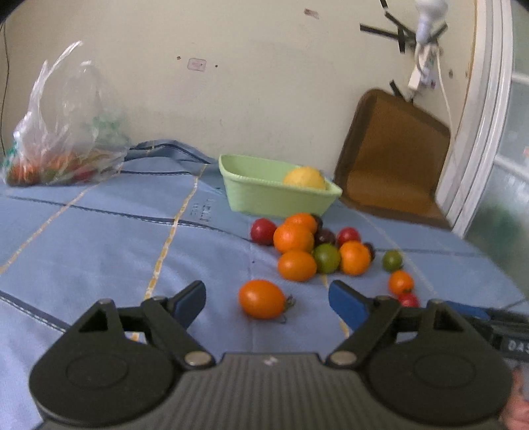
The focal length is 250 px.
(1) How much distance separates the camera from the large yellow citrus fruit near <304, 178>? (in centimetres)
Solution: I'd estimate 34.6 centimetres.
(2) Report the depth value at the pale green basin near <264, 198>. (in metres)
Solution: Close to 0.307 metres.
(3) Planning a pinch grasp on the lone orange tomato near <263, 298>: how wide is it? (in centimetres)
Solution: Close to 3.6 centimetres.
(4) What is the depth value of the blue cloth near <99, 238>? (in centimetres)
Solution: Its depth is about 20.1 centimetres.
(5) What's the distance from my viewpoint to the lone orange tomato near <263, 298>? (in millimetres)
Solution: It's roughly 165 millimetres from the lens.
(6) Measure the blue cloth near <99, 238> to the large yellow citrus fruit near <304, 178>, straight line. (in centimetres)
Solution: My estimate is 27.4 centimetres.
